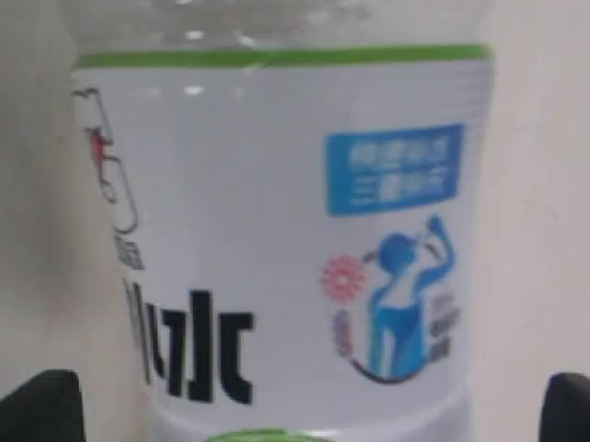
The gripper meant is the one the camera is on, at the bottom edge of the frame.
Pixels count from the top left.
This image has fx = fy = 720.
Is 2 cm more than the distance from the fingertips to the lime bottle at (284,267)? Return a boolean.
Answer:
False
